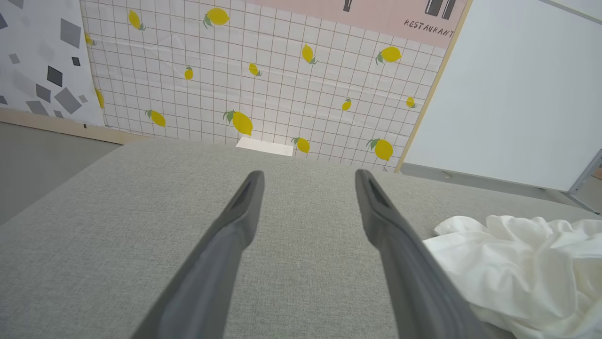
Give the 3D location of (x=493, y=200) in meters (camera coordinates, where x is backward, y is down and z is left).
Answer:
(-0.422, 0.076, -0.369)

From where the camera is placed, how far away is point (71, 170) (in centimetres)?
78.3

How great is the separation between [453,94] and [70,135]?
1.705 metres

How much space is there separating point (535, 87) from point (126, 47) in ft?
5.490

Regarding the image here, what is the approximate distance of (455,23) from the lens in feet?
2.376

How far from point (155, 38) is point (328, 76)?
1.992ft

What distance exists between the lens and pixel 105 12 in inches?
28.41

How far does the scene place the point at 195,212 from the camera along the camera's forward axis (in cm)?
26.2

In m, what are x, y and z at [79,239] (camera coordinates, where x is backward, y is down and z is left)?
(-0.211, 0.077, 0.214)

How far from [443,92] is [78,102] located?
5.017 feet

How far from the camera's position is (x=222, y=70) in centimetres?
81.0

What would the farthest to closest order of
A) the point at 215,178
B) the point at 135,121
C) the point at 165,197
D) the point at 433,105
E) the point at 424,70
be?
1. the point at 433,105
2. the point at 135,121
3. the point at 424,70
4. the point at 215,178
5. the point at 165,197

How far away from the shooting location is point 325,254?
0.238m

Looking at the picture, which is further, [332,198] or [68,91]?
[68,91]

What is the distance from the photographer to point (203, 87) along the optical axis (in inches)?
33.08

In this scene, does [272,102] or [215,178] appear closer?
[215,178]

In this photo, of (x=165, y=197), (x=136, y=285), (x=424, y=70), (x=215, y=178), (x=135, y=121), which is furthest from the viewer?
(x=135, y=121)

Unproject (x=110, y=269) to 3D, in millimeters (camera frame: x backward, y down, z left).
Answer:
(-191, 95, 165)

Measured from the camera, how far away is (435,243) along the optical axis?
0.853ft

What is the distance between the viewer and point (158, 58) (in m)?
0.791

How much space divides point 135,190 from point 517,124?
1.484 metres

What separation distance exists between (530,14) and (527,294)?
1.177m

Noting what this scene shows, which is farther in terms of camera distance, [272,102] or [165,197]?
[272,102]
